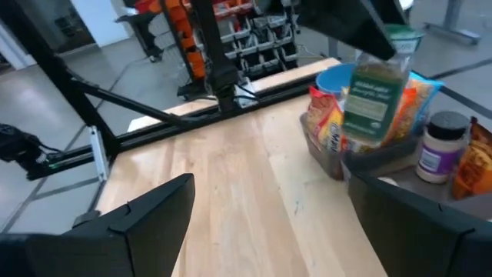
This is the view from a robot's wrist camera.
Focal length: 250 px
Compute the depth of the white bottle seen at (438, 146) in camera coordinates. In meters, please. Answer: Somewhere near 0.359 m.
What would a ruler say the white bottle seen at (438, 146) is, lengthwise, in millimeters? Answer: It's about 118 mm long.
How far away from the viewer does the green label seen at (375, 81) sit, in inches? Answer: It's about 8.5 in away.
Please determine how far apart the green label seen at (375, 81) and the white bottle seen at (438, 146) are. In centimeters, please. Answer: roughly 23.0 cm
